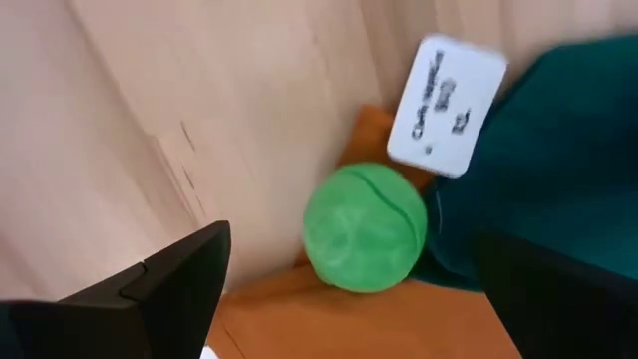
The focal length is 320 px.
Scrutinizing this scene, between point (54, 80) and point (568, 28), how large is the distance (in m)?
0.222

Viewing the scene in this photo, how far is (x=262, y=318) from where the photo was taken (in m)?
0.162

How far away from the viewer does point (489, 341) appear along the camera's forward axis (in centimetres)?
17.5

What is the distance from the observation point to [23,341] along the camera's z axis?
0.122 ft

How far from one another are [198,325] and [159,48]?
4.64 inches

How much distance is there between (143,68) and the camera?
145 mm

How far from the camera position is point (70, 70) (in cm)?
14.9

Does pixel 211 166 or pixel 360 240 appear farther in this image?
pixel 211 166

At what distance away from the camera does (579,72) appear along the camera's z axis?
11.7 cm

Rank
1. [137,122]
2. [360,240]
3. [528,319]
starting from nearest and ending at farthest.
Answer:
1. [528,319]
2. [360,240]
3. [137,122]

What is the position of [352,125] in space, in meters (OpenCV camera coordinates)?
(0.016, -0.025, 0.144)

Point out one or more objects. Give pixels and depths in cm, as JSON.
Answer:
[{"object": "white card", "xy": [445, 105], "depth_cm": 13.2}]

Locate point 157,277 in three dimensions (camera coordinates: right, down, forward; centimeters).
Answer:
(-3.3, 2.0, 6.6)

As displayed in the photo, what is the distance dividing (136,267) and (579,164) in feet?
0.483

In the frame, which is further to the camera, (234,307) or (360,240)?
(234,307)

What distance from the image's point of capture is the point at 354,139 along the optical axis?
0.469 ft

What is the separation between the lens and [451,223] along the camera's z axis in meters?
0.130

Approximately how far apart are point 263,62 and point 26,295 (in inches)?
9.02
